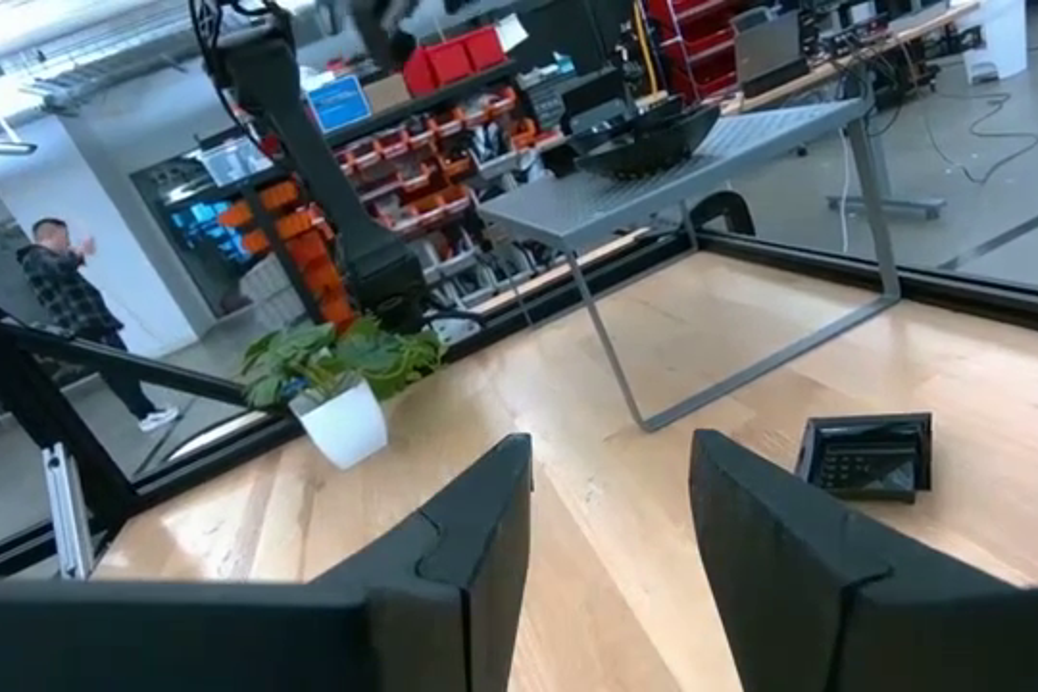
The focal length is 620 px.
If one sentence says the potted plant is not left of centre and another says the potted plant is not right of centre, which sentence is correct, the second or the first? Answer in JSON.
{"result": "the second"}

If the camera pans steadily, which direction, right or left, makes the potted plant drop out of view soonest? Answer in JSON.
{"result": "right"}

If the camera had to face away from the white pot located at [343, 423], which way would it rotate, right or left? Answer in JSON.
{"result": "right"}

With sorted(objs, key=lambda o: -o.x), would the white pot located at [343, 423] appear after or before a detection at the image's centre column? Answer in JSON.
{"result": "after"}

